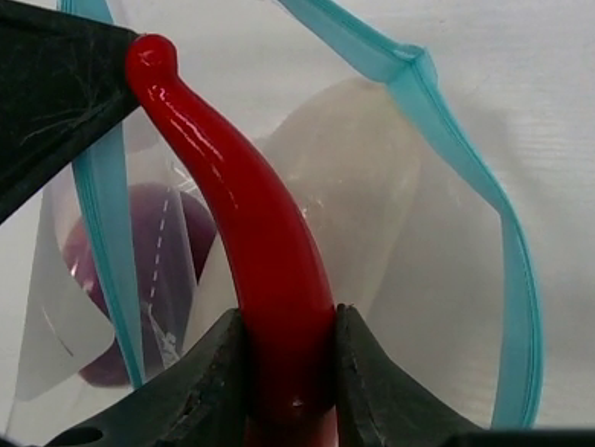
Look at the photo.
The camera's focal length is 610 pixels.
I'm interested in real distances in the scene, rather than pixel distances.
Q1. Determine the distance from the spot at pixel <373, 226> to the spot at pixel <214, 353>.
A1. 13.0 cm

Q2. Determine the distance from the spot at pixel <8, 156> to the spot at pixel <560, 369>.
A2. 18.9 cm

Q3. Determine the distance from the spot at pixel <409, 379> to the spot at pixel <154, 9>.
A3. 24.8 cm

